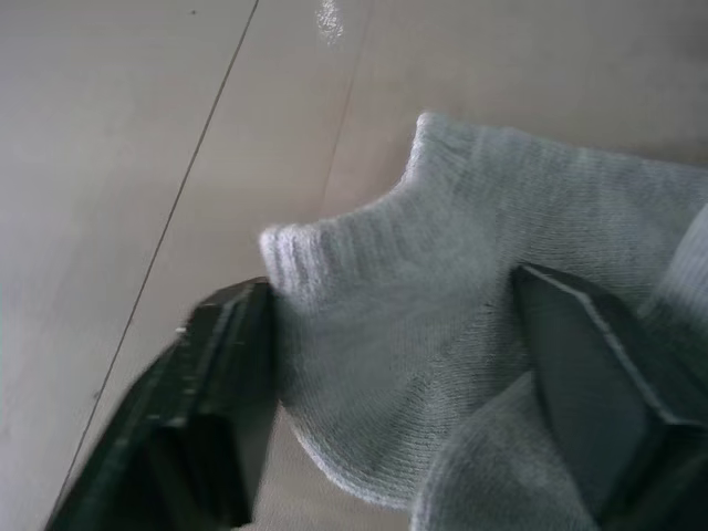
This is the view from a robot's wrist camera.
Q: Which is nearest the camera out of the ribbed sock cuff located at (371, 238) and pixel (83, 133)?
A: The ribbed sock cuff located at (371, 238).
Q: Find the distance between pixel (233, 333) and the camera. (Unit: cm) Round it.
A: 7 cm.
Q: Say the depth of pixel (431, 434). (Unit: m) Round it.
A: 0.09 m.
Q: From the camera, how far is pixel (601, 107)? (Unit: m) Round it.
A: 0.11 m.
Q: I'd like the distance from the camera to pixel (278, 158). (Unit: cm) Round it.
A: 12 cm.
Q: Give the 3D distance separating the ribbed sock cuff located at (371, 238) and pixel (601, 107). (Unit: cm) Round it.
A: 8 cm.
